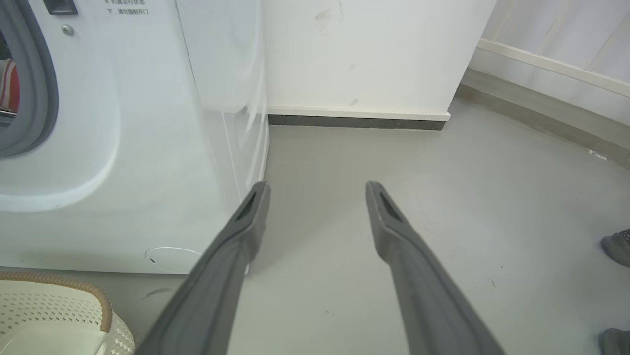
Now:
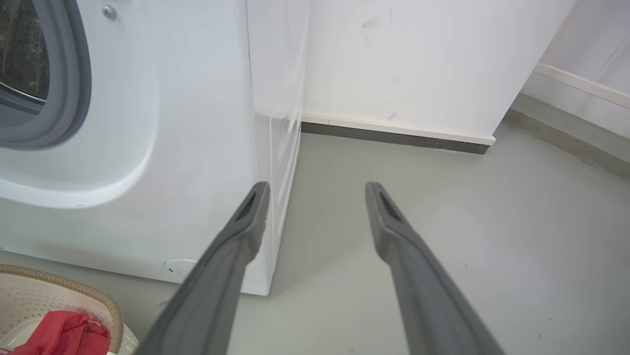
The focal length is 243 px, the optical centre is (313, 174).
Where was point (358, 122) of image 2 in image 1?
[322, 110]
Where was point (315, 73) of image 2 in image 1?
[276, 66]
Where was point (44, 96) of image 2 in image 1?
[14, 110]
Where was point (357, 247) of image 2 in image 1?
[327, 224]
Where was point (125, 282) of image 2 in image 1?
[110, 280]
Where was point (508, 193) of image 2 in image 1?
[463, 162]
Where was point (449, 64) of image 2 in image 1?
[399, 49]
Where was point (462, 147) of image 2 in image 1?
[421, 125]
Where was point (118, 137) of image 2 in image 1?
[86, 139]
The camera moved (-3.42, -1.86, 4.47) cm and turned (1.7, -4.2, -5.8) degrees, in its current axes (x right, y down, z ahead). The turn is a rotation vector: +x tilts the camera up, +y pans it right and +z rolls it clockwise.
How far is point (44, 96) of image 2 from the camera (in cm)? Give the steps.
Same point in image 1: (14, 110)
Lens distortion: too large to triangulate
Estimated depth ≈ 22.5 cm
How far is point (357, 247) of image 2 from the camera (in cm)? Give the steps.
Same point in image 1: (327, 224)
Lens distortion: small
Without the rotation = (327, 224) rotated by (-1.7, 4.2, 5.8) degrees = (340, 234)
Parallax in x = 340 - 357 = -17 px
Pixels from centre = 340 - 313 = 27 px
Depth = (focal length × move right - pixels from centre × move ahead) / parallax = (243 × (-3.42) - 27 × 4.47) / (-17) = (-831.06 - 120.69) / (-17) = -951.75 / (-17) = 56.0 cm
